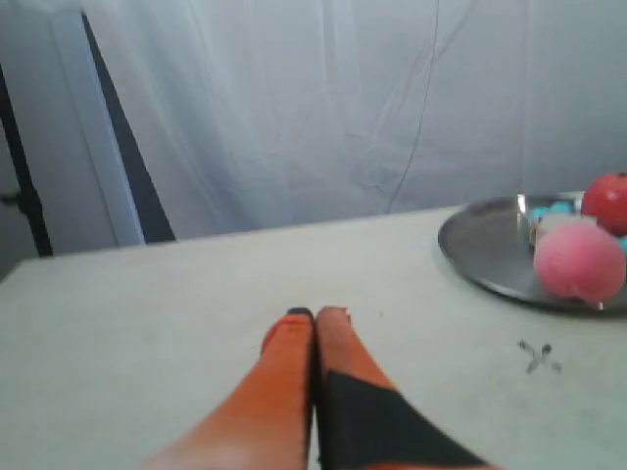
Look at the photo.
Any dark upright post in view?
yep
